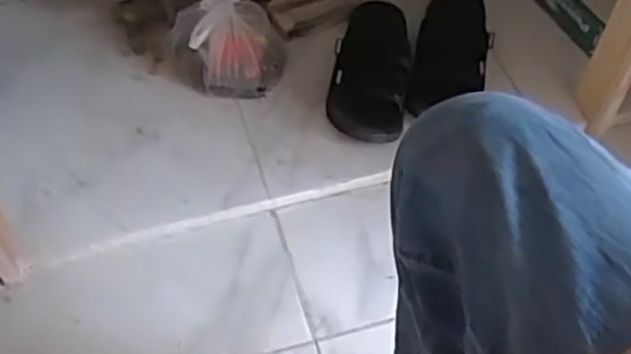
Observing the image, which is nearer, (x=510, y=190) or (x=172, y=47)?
(x=510, y=190)

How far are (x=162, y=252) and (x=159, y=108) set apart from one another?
0.22 m

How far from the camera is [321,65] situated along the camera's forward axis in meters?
1.06

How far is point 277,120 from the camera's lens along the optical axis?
39.61 inches

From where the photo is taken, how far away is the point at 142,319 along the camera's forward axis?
87.2 centimetres

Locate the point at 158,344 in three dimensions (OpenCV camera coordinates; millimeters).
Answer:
(-184, 197, 851)

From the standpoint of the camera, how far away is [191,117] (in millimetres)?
1004

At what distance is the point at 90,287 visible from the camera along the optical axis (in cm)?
89.3

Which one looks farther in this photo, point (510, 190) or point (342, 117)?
point (342, 117)

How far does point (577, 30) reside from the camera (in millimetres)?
1064

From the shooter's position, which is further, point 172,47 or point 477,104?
point 172,47

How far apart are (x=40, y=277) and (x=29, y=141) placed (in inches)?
7.60

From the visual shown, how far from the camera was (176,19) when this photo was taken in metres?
1.03

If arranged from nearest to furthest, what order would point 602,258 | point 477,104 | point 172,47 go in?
point 602,258
point 477,104
point 172,47

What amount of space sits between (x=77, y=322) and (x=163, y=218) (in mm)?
165

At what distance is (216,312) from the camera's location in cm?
87.6

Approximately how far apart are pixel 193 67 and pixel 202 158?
139 mm

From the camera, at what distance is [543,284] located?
1.482 ft

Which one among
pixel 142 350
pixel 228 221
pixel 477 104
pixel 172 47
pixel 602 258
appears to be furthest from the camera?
pixel 172 47

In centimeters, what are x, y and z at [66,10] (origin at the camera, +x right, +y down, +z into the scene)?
(-37.6, -25.1, 111.2)

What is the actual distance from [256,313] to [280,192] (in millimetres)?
163

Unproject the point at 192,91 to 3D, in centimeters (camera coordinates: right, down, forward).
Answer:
(-17.2, -11.9, 102.5)

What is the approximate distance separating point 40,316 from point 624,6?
0.79 m
